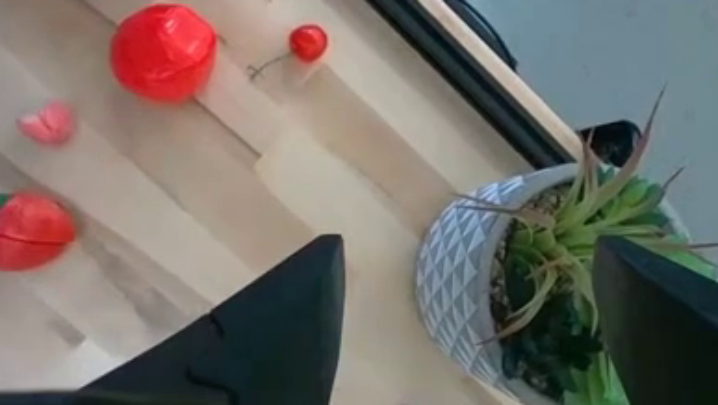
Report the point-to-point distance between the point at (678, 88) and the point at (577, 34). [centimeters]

Around 30.7 centimetres

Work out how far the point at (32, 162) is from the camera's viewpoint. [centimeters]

Around 37.5 centimetres

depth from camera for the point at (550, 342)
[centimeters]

Around 27.2 centimetres

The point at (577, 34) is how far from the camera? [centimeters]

Around 137.6 centimetres

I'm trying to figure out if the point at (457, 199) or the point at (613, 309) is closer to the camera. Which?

The point at (613, 309)

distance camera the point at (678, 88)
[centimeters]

Around 142.5 centimetres

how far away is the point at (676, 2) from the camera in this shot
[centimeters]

Around 144.3 centimetres

